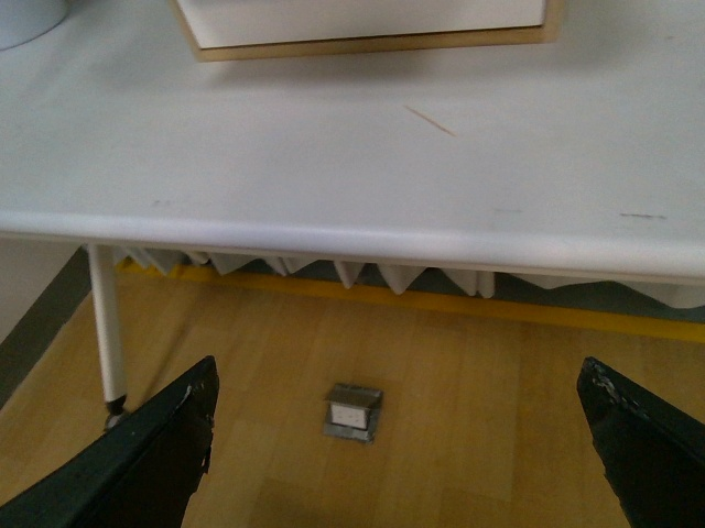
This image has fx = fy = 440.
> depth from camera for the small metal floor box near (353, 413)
About 0.904 metres.
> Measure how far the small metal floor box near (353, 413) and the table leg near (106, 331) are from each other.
Around 0.491 metres, point to point.
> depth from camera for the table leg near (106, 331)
Its depth is about 0.756 metres.
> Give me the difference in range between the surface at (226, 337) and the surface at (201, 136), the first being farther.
I'd say 0.636 metres.
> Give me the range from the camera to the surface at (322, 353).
0.985 metres from the camera.
